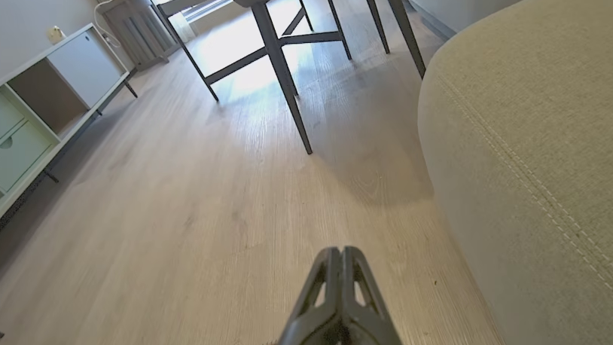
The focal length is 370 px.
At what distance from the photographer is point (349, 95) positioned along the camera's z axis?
1.34 meters

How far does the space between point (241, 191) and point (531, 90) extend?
3.120 ft

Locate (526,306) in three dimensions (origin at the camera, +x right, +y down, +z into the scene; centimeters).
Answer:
(17.8, 10.9, 27.9)

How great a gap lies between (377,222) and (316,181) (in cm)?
27.5

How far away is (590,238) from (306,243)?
0.66 m

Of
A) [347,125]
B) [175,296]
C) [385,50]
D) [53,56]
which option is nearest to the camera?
[175,296]

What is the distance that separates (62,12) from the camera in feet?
10.81

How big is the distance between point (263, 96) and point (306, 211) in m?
0.94

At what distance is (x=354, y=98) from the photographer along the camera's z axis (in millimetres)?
1309

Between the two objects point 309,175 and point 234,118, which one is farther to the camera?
point 234,118

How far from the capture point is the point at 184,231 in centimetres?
113.0

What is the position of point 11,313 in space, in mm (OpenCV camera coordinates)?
(-960, 461, 1231)

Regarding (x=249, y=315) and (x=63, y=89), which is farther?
(x=63, y=89)

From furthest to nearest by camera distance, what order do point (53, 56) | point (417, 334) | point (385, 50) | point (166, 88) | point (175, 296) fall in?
point (166, 88)
point (53, 56)
point (385, 50)
point (175, 296)
point (417, 334)

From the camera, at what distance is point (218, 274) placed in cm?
90.0

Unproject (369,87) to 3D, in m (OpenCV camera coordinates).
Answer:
(0.225, -0.303, 1.326)

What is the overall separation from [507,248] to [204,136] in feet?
5.04

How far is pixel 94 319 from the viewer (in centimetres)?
99.6

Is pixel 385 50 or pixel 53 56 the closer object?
pixel 385 50

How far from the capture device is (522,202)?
0.27m

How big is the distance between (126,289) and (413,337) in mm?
821

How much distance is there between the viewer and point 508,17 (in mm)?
433

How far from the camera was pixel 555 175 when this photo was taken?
0.828 feet
